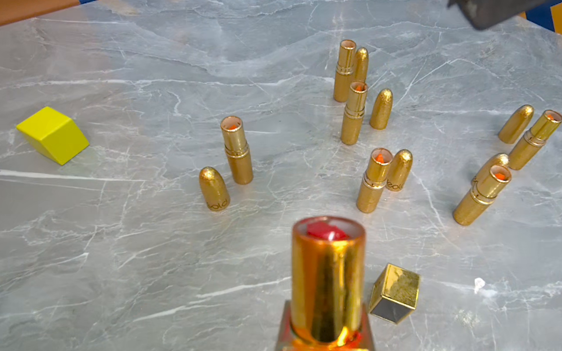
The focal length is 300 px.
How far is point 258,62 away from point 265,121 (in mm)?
102

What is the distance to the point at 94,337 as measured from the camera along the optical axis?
203 millimetres

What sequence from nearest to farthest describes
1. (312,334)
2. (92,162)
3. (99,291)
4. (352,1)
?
1. (312,334)
2. (99,291)
3. (92,162)
4. (352,1)

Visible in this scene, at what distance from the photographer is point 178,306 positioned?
21.1 centimetres

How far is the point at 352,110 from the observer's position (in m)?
0.272

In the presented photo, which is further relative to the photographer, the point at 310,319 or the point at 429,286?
the point at 429,286

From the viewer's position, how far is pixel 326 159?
290mm

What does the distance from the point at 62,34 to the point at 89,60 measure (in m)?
0.069

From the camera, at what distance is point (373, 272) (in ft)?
0.713

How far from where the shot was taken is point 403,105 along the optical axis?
337 mm

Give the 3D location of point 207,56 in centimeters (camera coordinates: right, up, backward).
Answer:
(-8.6, 13.4, -39.7)

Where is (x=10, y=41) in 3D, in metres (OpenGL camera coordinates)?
(-0.314, 0.145, -0.417)

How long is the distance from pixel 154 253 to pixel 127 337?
5.6 centimetres

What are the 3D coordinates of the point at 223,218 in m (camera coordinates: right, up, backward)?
(-0.046, -0.035, -0.253)

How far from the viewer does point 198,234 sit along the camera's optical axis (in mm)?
246

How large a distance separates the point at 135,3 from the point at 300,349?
531 millimetres

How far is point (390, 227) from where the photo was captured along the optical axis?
24.1cm

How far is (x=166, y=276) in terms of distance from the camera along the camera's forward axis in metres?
0.225

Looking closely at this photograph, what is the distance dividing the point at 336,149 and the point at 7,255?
0.271 m

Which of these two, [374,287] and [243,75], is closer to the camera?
[374,287]

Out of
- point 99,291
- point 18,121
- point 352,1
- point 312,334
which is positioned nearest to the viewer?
point 312,334

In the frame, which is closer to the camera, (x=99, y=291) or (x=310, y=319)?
(x=310, y=319)

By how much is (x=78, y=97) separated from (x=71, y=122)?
0.260 ft
